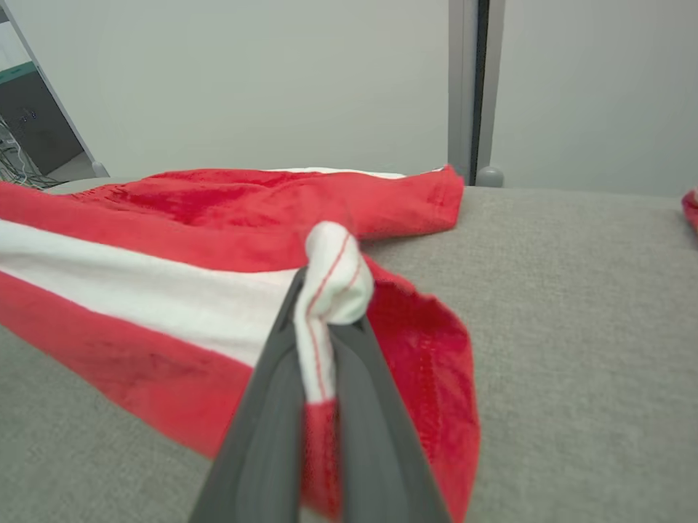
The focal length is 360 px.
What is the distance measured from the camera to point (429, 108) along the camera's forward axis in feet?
1.787

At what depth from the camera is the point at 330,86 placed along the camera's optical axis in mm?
576

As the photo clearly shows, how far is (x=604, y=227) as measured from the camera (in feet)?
0.795

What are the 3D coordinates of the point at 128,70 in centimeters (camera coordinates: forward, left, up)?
(71.5, 47.3, 41.2)

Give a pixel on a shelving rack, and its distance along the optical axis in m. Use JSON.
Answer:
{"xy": [17, 109], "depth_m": 1.626}

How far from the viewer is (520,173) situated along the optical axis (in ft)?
1.834

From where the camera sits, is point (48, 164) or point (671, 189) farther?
point (48, 164)

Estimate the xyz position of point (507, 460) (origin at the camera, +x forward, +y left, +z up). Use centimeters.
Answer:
(13.4, -5.8, -7.4)

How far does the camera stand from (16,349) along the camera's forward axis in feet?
0.704

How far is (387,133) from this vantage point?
1.947ft

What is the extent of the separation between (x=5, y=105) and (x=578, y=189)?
2366 mm

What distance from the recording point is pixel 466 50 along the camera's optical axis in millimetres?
484

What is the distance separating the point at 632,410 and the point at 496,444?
0.184ft

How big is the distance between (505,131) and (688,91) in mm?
203

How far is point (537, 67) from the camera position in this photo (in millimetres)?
464

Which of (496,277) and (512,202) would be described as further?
(512,202)

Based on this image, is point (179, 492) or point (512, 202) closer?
point (179, 492)

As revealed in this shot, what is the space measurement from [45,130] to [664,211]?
249.0 cm
